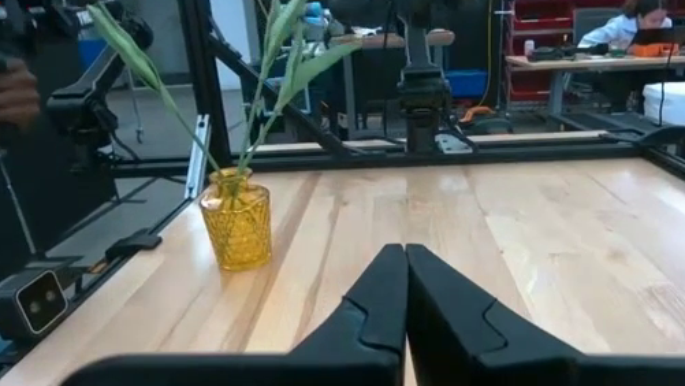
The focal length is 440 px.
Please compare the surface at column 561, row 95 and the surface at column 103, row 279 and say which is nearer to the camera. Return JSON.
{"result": "surface at column 103, row 279"}
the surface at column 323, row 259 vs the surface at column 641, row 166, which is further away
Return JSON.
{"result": "surface at column 641, row 166"}
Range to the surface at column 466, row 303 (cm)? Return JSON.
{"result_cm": 7.3}
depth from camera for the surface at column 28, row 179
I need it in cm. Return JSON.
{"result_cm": 247.2}
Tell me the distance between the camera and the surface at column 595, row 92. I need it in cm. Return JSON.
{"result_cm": 307.8}
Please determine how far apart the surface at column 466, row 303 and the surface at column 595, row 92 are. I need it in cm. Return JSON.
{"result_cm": 358.9}
